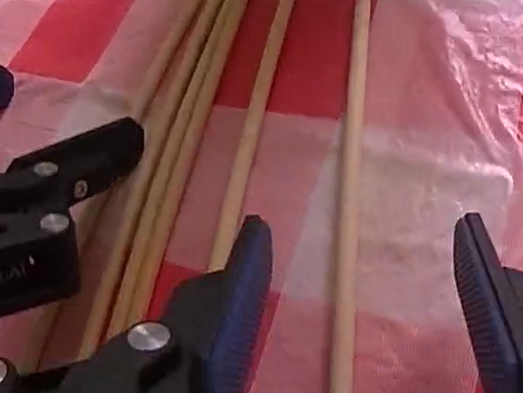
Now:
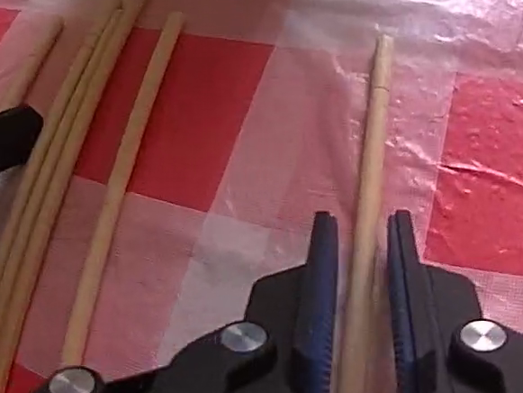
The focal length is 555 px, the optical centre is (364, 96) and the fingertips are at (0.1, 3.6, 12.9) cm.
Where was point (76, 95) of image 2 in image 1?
[208, 46]
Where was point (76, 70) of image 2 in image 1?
[204, 28]
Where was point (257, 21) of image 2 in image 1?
out of view
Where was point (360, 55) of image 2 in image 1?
out of view
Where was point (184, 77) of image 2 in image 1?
[304, 21]
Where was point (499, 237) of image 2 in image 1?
out of view
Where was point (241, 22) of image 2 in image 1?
out of view
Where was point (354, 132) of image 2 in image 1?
[452, 53]
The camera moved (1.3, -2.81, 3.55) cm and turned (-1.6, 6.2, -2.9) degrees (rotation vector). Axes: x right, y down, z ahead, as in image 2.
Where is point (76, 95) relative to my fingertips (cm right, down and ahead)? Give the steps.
Same point in image 1: (208, 46)
Lens distortion: large, but it mostly cancels out here
Without the rotation = (208, 46) rotated by (1.6, -6.2, 2.9) degrees = (144, 18)
Disparity in y = 18 - 95 = -77 px
Pixels from centre = 18 - 96 = -78 px
Depth = (focal length · move down - pixels from centre · move ahead) / disparity = (555 · (-2.81) - (-78) · 3.55) / (-77) = (-1559.55 - (-276.9)) / (-77) = -1282.65 / (-77) = 16.7 cm
Right of the camera ≈ -9.6 cm
Down from the camera ≈ 0.0 cm
From the fingertips = (right, down, depth) - fingertips = (-9.6, 0.0, 16.7) - (0.1, 3.6, 12.9) = (-9.7, -3.6, 3.8) cm
Between the fingers? no
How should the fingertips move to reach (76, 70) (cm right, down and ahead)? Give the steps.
Same point in image 1: (204, 28)
Lens distortion: large, but it mostly cancels out here
Without the rotation = (204, 28) rotated by (1.6, -6.2, 2.9) degrees = (140, -1)
Disparity in y = -1 - 70 = -71 px
Pixels from centre = -1 - 96 = -97 px
Depth = (focal length · move down - pixels from centre · move ahead) / disparity = (555 · (-2.81) - (-97) · 3.55) / (-71) = (-1559.55 - (-344.35)) / (-71) = -1215.2 / (-71) = 17.1 cm
Right of the camera ≈ -9.8 cm
Down from the camera ≈ -0.9 cm
From the fingertips = (right, down, depth) - fingertips = (-9.8, -0.9, 17.1) - (0.1, 3.6, 12.9) = (-9.9, -4.5, 4.2) cm
Between the fingers? no
